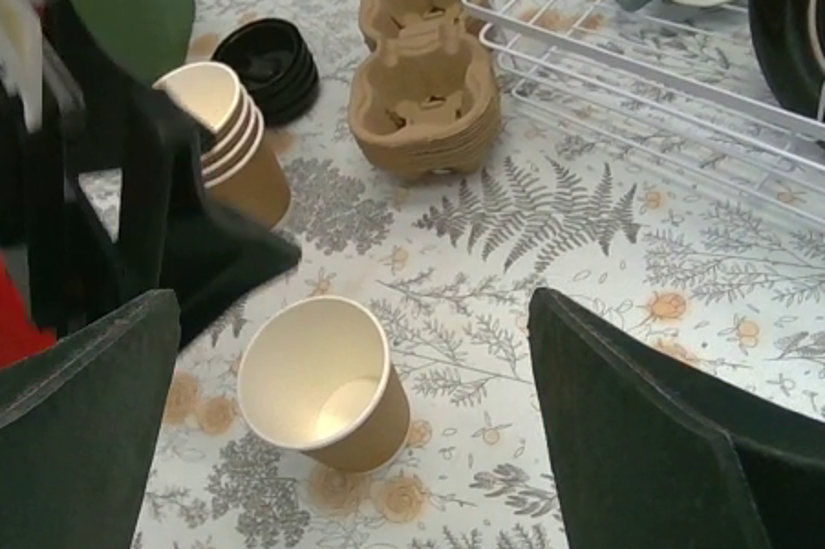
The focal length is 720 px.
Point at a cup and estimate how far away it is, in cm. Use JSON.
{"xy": [322, 394], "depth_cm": 47.0}
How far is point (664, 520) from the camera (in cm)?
8.4
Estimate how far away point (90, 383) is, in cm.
10.3
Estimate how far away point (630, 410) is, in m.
0.095
